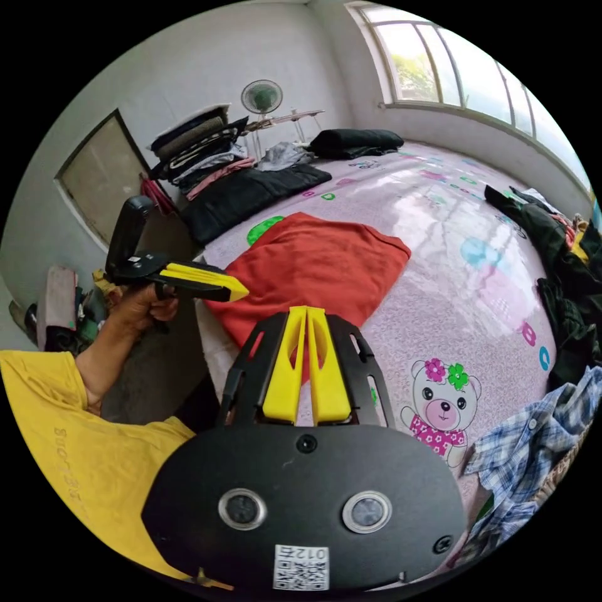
<question>Give me the range from the camera to pixel (399, 310). Give it in mm. Leave out the unit.</question>
<answer>244</answer>
<question>Pixel (208, 353) — depth, in mm? Leave out the unit.</question>
<answer>276</answer>
<question>If you measured straight from pixel (437, 320) to pixel (208, 353) with a ruler, what would you get, in mm? Leave out the unit.</question>
<answer>375</answer>
<question>What's the distance to pixel (189, 322) from the camera position, in mm? Leave out the unit.</question>
<answer>1470</answer>
<question>please estimate depth for pixel (192, 402)
Give it in mm. Leave out the unit.</question>
<answer>405</answer>
